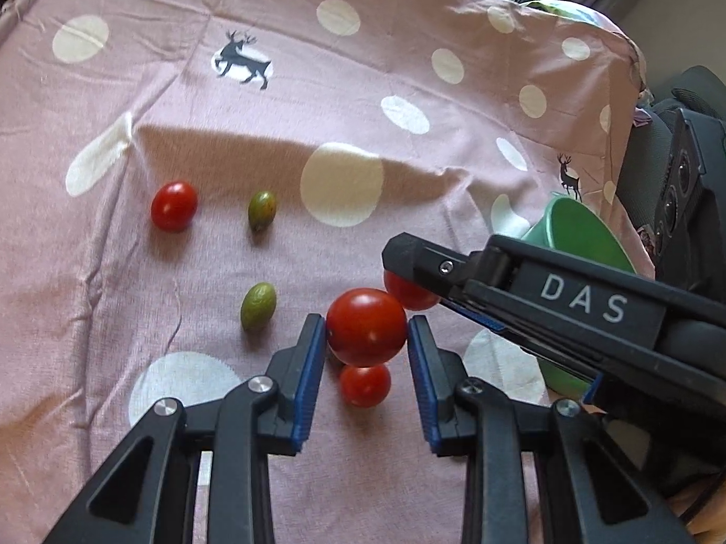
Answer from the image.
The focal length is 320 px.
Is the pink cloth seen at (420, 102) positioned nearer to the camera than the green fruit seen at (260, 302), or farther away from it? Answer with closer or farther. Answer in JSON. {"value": "farther"}
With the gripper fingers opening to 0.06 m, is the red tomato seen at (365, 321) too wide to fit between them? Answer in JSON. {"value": false}
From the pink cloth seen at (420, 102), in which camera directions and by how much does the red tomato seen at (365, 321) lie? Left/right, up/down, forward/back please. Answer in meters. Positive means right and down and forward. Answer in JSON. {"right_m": -0.069, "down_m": 0.216, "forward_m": -0.290}
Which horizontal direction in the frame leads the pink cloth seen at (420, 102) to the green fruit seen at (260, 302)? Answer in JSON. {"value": "left"}
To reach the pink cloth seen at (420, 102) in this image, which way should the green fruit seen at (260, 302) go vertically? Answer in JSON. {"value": "up"}
